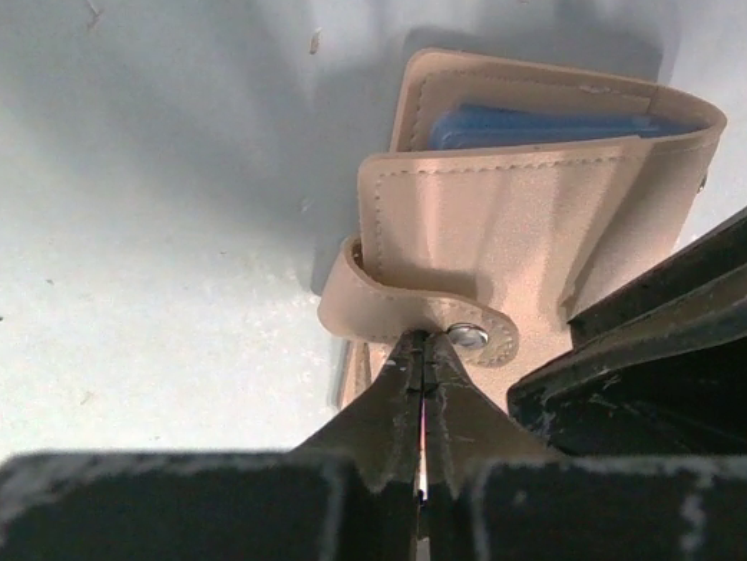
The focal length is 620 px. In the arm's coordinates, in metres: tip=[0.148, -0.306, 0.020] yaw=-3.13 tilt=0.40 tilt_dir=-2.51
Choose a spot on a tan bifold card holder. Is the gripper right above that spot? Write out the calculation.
Tan bifold card holder: pixel (509, 231)
Where the gripper would land: (408, 312)
Error right in the picture ≈ 0.019 m
Error up in the picture ≈ 0.031 m
Picture right, in the arm's axes = (cos(yaw), sin(yaw)) = (cos(-3.13), sin(-3.13)) = (-1.000, -0.012)
Picture up, in the arm's axes = (-sin(yaw), cos(yaw)) = (0.012, -1.000)
Move = error right * picture right + error up * picture up = 0.019 * (-1.000, -0.012) + 0.031 * (0.012, -1.000) = (-0.019, -0.031) m
Goal = tip + move = (0.148, -0.306) + (-0.019, -0.031) = (0.129, -0.337) m
Length of the move = sqrt((-0.019)^2 + (-0.031)^2) = 0.036 m
Lined up (within 0.02 m)? 0.036 >= 0.02, so no
